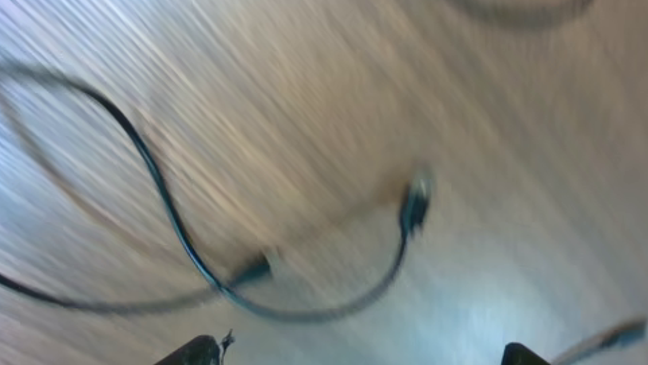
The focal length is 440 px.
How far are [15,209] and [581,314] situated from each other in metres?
0.323

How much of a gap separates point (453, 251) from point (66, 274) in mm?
195

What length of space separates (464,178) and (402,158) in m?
0.038

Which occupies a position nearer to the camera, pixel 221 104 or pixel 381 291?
pixel 221 104

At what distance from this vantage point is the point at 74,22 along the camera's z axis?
0.598 feet

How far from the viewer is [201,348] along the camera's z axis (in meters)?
0.087

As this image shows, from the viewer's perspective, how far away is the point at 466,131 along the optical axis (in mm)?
222

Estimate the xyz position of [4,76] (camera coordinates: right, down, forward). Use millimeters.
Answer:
(-123, -41, 184)

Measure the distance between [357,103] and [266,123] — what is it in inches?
1.72

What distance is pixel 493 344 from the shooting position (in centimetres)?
26.8

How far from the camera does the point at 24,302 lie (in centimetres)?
21.1

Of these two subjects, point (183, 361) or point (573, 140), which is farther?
point (573, 140)

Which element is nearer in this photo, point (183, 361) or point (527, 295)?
point (183, 361)

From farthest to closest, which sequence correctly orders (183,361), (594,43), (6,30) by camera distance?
(594,43) > (6,30) > (183,361)

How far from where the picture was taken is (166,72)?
0.631 ft

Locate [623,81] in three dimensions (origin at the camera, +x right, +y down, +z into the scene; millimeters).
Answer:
(165, -56, 228)

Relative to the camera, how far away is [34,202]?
20.0 cm

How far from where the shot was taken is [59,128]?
0.631 ft

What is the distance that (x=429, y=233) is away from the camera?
9.29 inches

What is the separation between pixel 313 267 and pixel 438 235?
7.1 cm

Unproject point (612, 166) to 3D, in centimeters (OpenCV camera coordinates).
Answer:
(17.1, -1.0, 24.3)

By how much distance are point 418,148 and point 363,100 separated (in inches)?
1.51

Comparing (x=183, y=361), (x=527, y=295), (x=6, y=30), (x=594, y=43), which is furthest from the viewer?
(x=527, y=295)
